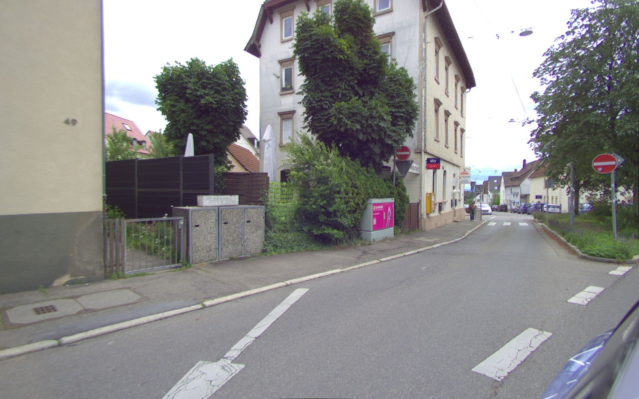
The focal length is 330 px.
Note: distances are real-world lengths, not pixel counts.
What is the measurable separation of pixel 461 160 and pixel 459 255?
19010 millimetres

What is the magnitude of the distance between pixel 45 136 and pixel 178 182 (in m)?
4.68

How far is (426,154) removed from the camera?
660 inches

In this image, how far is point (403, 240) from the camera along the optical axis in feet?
40.1

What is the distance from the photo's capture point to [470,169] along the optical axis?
84.5 ft

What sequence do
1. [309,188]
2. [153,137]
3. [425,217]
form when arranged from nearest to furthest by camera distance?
[309,188] → [425,217] → [153,137]

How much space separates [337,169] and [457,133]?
17.6 m

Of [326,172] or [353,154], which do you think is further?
[353,154]

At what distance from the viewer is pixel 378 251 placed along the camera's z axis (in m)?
9.91

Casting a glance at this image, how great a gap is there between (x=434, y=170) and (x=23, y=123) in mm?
18335

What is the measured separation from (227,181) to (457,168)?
20.0 meters

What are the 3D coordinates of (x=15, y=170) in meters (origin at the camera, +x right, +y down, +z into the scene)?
(-4.69, -0.39, 5.17)

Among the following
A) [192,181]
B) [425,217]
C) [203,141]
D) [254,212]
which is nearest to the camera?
[254,212]

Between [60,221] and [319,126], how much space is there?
8.26m

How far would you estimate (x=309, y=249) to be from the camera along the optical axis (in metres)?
9.57

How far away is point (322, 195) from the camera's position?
1044 cm

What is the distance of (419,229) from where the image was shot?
1637cm

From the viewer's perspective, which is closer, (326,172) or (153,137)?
(326,172)

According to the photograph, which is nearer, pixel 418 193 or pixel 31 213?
pixel 31 213

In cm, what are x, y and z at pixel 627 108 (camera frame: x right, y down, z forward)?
(1169, -313, 1237)

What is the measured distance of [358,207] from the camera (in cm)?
1141

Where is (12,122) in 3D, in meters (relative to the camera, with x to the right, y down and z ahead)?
(-4.70, -1.10, 5.13)

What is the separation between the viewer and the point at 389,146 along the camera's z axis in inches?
503
